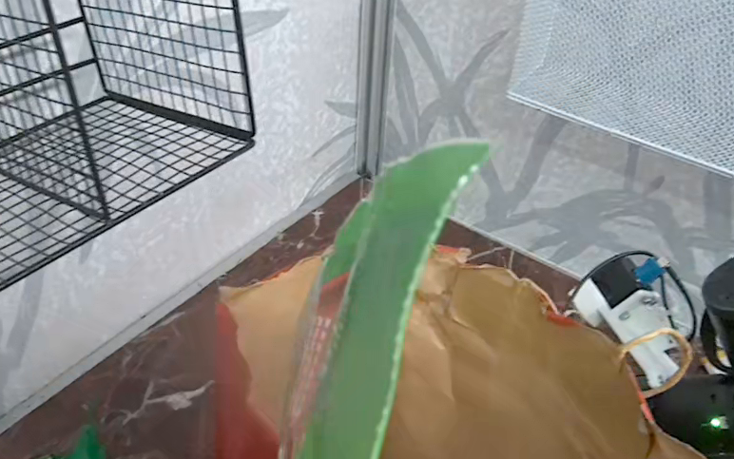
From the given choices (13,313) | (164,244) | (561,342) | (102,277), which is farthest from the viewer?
(164,244)

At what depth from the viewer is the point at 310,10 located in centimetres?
80.1

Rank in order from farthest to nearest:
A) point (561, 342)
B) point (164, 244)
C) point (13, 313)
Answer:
point (164, 244) > point (13, 313) > point (561, 342)

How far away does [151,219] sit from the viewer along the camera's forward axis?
70.1 centimetres

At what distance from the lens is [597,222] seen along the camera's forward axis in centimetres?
84.4

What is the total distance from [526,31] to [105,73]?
0.411 metres

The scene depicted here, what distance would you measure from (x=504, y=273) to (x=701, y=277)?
19.37 inches

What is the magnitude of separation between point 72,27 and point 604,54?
0.535 metres

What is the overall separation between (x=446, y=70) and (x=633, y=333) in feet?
1.644

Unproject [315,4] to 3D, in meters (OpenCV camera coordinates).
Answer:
(-0.066, -0.257, 0.806)

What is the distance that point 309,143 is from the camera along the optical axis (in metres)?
0.896

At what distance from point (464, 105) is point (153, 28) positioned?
0.432 meters

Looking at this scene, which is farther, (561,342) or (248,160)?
(248,160)

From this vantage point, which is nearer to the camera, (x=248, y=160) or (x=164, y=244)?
(x=164, y=244)

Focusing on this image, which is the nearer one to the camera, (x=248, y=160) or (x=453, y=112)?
(x=248, y=160)

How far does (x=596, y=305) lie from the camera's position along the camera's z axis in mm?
480

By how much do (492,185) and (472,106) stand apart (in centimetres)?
10.8

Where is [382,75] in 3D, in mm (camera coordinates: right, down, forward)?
(20, -203, 936)

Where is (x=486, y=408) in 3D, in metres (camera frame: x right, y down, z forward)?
(0.082, 0.118, 0.445)

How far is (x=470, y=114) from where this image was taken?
88.9 cm

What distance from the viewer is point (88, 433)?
1.885 feet

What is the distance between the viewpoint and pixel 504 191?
910 millimetres

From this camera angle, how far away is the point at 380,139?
3.250ft
